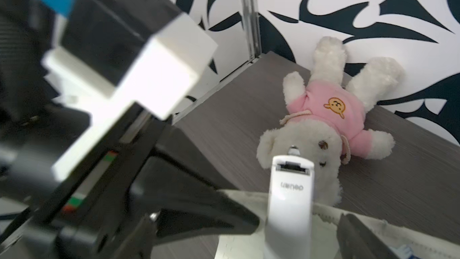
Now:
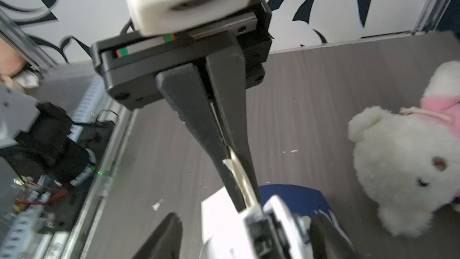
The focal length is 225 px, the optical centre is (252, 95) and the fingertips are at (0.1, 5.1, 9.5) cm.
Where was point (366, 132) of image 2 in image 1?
[272, 154]
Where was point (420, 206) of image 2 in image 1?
[330, 179]
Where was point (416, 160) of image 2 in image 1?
[311, 152]
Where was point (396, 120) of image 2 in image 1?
[283, 132]
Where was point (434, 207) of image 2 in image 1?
[336, 173]
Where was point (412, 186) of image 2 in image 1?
[319, 171]
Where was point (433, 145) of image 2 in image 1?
[313, 134]
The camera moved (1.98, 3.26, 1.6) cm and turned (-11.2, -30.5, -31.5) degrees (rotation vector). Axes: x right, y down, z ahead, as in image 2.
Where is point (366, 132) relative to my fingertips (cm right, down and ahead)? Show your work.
In image 1: (272, 154)
Lens distortion: small
Corrected for the turn = (272, 154) rotated by (11.2, 30.5, 31.5) degrees = (372, 153)
Disparity in y = 153 - 132 = 21 px
Pixels from centre = 153 - 95 = 58 px
Depth = (focal length * move down - pixels from centre * move ahead) / disparity = (225 * 3.26 - 58 * 1.6) / 21 = (733.5 - 92.8) / 21 = 640.7 / 21 = 30.5 cm
Right of the camera ~ 15.6 cm
Down from the camera ~ 4.6 cm
From the fingertips = (right, down, depth) - fingertips = (15.6, 4.6, 30.5) - (0.1, 5.1, 9.5) = (15.5, -0.5, 21.0) cm
If I closed now, would that point be between the fingertips? no
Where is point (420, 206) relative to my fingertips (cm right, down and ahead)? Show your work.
In image 1: (330, 179)
Lens distortion: small, but non-square pixels can throw off triangulation
Depth by eye ~ 25.1 cm
Right of the camera ~ 18.9 cm
Down from the camera ~ 11.5 cm
From the fingertips = (right, down, depth) - fingertips = (18.9, 11.5, 25.1) - (0.1, 5.1, 9.5) = (18.8, 6.4, 15.6) cm
If I closed now, would that point be between the fingertips? no
